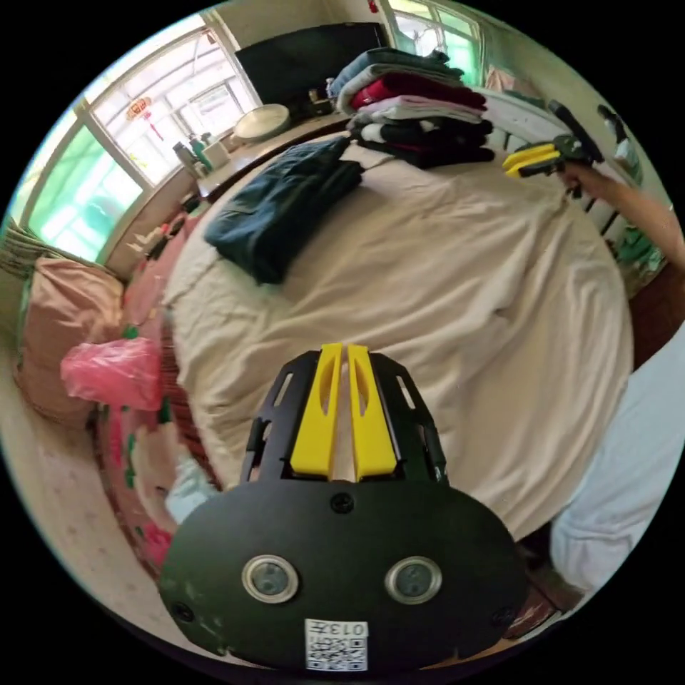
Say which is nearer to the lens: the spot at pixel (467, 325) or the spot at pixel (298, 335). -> the spot at pixel (467, 325)
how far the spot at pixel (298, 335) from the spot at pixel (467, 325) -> 7 inches
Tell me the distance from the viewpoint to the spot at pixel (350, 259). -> 10 inches
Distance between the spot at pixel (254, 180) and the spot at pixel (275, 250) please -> 9 inches
